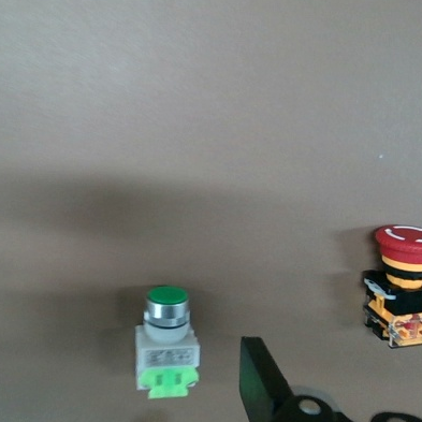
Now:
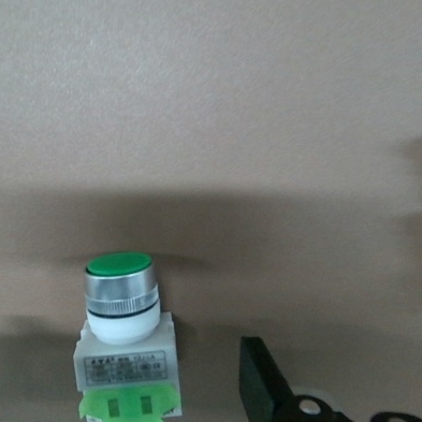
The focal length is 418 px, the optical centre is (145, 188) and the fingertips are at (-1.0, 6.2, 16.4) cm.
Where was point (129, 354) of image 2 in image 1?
[172, 349]
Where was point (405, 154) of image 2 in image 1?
[335, 238]
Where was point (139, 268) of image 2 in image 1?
[180, 301]
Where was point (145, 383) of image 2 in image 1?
[179, 367]
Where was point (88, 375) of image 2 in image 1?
[147, 360]
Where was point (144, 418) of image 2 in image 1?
[175, 387]
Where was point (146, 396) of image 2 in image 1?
[178, 374]
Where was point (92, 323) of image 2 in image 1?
[149, 329]
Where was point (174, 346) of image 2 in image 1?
[198, 346]
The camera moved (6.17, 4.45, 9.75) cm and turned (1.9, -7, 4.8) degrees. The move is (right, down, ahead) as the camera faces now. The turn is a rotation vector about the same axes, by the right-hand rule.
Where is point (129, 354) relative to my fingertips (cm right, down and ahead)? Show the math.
Match in image 1: (172, 349)
Lens distortion: small
With the camera's turn undone = (172, 349) rotated by (-1.9, 7, -4.8) degrees = (239, 363)
Parallax in x = 239 - 129 = 110 px
Pixels from centre = 239 - 145 = 94 px
Depth = (focal length * move right - pixels from centre * move ahead) / parallax = (418 * 6.17 - 94 * 9.75) / 110 = (2579.06 - 916.5) / 110 = 1662.56 / 110 = 15.1 cm
Right of the camera = (x - centre x) * depth / focal length = (129 - 145) * 15.1 / 418 = -0.6 cm
Down from the camera = (y - centre y) * depth / focal length = (354 - 188) * 15.1 / 418 = 6.0 cm
Offset = (right, down, depth) - fingertips = (-0.6, 6.0, 15.1) - (-1.0, 6.2, 16.4) = (0.4, -0.2, -1.3) cm
If I closed now, would that point be between the fingertips? yes
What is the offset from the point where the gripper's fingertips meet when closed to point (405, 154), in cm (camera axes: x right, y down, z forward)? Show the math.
Match in image 1: (335, 238)
Lens distortion: small
With the camera's turn undone = (335, 238) rotated by (-1.9, 7, -4.8) degrees = (406, 236)
Parallax in y = 236 - 154 = 82 px
Pixels from centre = 236 - 188 = 48 px
Depth = (focal length * move down - pixels from centre * move ahead) / parallax = (418 * 4.45 - 48 * 9.75) / 82 = (1860.1 - 468) / 82 = 1392.1 / 82 = 17.0 cm
Right of the camera = (x - centre x) * depth / focal length = (405 - 145) * 17.0 / 418 = 10.6 cm
Down from the camera = (y - centre y) * depth / focal length = (154 - 188) * 17.0 / 418 = -1.4 cm
Offset = (right, down, depth) - fingertips = (10.6, -1.4, 17.0) - (-1.0, 6.2, 16.4) = (11.6, -7.6, 0.6) cm
If I closed now, would that point be between the fingertips? no
